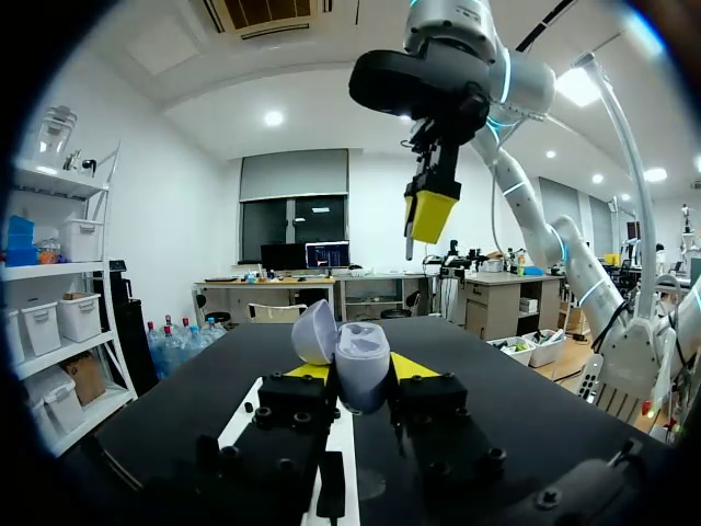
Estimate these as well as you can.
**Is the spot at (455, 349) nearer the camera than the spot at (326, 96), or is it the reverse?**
spot at (455, 349)

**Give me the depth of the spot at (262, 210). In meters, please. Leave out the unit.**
3.06

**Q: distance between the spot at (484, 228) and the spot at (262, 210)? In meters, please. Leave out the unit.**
3.24

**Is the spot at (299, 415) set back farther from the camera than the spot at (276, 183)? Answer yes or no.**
No.

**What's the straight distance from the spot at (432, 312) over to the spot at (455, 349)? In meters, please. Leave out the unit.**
2.34

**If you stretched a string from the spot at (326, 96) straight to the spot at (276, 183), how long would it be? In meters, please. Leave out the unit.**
1.57

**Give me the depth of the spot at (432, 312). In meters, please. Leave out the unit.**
2.67

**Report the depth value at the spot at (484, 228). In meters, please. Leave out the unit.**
2.99

